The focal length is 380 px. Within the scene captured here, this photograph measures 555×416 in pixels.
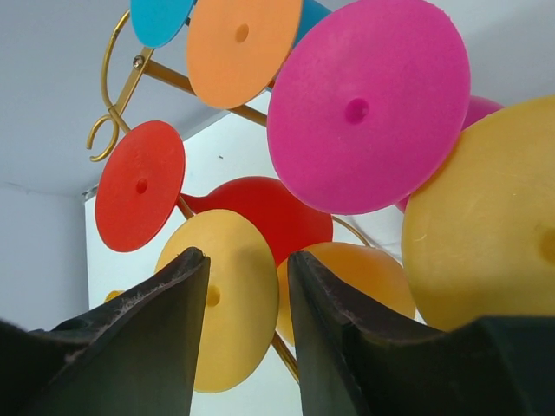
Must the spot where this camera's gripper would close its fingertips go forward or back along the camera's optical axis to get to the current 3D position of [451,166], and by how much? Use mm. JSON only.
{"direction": "back", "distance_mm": 39}

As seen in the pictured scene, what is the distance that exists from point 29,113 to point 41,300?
506 millimetres

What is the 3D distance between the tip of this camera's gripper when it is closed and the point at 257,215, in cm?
10.4

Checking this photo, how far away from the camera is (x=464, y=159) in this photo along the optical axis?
4.25 inches

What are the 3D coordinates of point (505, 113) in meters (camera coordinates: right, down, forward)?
(0.059, -0.025, 0.101)

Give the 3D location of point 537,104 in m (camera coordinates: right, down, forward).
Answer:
(0.065, -0.026, 0.096)

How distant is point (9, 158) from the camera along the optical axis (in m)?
0.745

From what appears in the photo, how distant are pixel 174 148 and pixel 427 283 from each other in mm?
136

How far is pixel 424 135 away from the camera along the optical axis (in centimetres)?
11.4

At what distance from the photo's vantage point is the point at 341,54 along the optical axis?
5.32 inches

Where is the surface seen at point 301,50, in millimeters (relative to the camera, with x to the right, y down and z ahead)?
(9, -61, 145)

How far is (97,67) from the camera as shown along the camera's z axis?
1.748 feet

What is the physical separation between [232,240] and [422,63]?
9.7 cm

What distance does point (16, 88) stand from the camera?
544mm

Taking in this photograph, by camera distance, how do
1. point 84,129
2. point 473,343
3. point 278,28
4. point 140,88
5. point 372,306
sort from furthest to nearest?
point 84,129 > point 140,88 > point 278,28 > point 372,306 > point 473,343

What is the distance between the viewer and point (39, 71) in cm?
51.7

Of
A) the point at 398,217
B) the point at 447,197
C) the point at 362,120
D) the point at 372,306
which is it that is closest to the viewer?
the point at 372,306

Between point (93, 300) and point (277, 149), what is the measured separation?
0.921 meters

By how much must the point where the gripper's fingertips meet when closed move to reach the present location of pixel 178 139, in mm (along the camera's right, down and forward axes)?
(-39, -53, 41)

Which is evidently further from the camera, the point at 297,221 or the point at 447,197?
the point at 297,221

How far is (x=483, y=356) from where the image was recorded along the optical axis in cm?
3.3

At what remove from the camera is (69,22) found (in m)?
0.443

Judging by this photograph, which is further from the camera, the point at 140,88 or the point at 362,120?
the point at 140,88

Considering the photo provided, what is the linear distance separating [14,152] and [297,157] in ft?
2.632

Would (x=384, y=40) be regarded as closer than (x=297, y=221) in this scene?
Yes

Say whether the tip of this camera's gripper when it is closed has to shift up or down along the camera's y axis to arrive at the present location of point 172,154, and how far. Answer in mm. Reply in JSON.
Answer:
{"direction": "up", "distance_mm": 45}

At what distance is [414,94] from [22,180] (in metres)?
0.997
